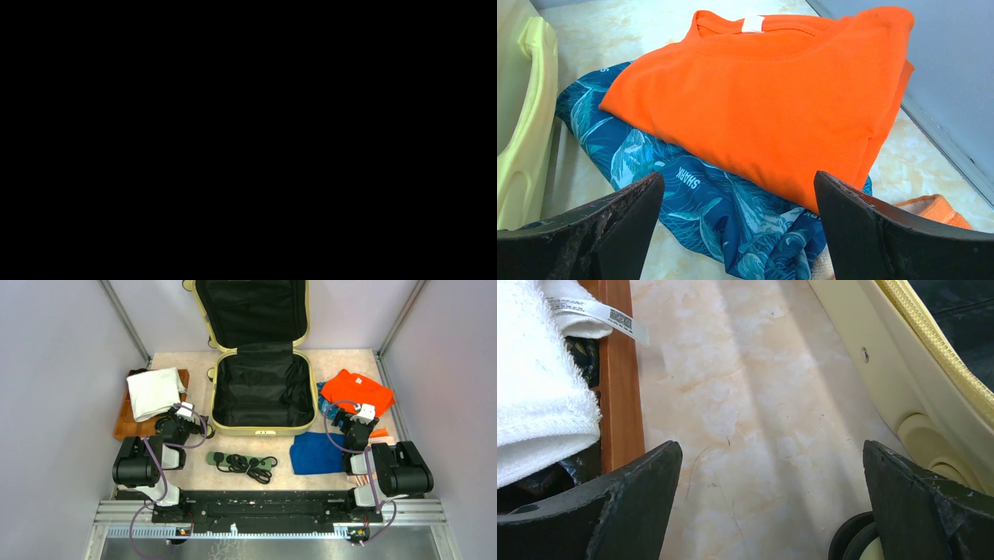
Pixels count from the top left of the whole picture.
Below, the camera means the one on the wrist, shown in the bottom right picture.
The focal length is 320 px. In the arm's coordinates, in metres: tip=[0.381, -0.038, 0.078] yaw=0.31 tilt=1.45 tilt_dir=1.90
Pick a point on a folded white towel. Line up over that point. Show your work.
Folded white towel: pixel (504, 365)
Spot straight below the gripper: (780, 494)
Error right in the image ~ -0.115 m
Error up in the image ~ 0.027 m
Image right, in the arm's axes = (cos(yaw), sin(yaw)) = (cos(0.31), sin(0.31)) = (0.952, 0.305)
Image up, in the arm's axes = (-sin(yaw), cos(yaw)) = (-0.305, 0.952)
Move = error right * image right + error up * image up = -0.115 * (0.952, 0.305) + 0.027 * (-0.305, 0.952) = (-0.118, -0.009) m
Target = tip + move = (0.381, -0.038) + (-0.118, -0.009) = (0.263, -0.047) m
Length of the move = sqrt((-0.118)**2 + (-0.009)**2) = 0.118 m
Lined up before moving (within 0.02 m)? 0.118 >= 0.02, so no
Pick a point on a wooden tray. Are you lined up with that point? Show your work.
Wooden tray: pixel (619, 381)
Spot straight below the gripper: (780, 494)
Error right in the image ~ -0.105 m
Error up in the image ~ 0.067 m
Image right, in the arm's axes = (cos(yaw), sin(yaw)) = (cos(0.31), sin(0.31)) = (0.952, 0.305)
Image up, in the arm's axes = (-sin(yaw), cos(yaw)) = (-0.305, 0.952)
Move = error right * image right + error up * image up = -0.105 * (0.952, 0.305) + 0.067 * (-0.305, 0.952) = (-0.120, 0.032) m
Target = tip + move = (0.381, -0.038) + (-0.120, 0.032) = (0.261, -0.006) m
Length of the move = sqrt((-0.120)**2 + 0.032**2) = 0.124 m
Lined up (within 0.02 m)? 0.124 >= 0.02, so no
